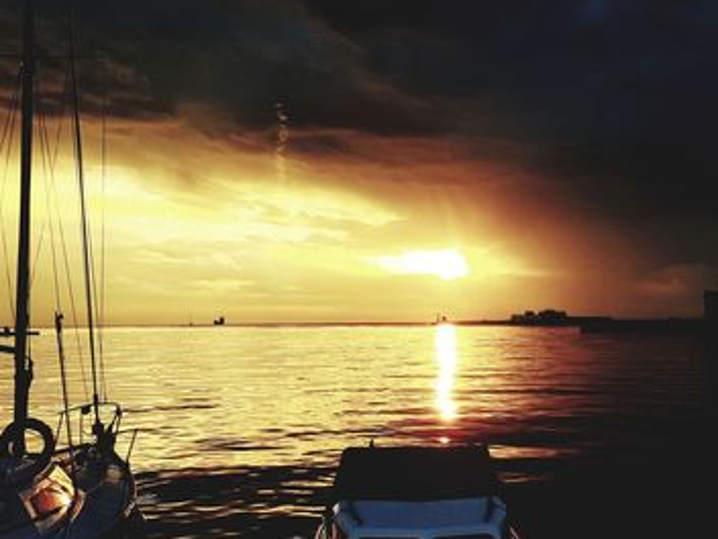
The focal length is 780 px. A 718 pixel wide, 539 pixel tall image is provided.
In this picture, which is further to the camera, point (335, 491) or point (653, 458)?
point (653, 458)

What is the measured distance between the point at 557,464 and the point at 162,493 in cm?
1814

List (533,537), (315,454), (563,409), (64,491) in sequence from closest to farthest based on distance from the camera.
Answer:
(64,491), (533,537), (315,454), (563,409)

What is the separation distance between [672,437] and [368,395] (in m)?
36.0

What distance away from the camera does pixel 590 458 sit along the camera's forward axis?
38.5m

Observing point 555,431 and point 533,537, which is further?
point 555,431

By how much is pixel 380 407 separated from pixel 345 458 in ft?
162

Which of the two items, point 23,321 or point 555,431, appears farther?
point 555,431

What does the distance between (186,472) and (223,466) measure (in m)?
2.03

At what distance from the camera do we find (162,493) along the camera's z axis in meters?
32.7

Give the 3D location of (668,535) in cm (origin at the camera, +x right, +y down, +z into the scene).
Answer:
(968, 834, 2455)

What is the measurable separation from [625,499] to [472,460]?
17.4 m

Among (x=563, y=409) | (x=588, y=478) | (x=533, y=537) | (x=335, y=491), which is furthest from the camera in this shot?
(x=563, y=409)

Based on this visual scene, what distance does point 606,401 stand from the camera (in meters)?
64.2

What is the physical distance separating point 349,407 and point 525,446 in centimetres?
2348

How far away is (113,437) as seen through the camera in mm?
26539

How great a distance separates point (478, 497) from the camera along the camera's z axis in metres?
13.6

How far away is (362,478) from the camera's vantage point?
48.3 feet

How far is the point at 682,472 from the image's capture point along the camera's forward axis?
113 ft

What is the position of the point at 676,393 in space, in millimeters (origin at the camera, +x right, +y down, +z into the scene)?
(27960, 10887, 68949)

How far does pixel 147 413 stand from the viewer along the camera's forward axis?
61.5m

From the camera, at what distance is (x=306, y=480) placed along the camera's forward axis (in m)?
34.4

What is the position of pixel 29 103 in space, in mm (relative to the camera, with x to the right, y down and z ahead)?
(-9452, -4768, 22569)
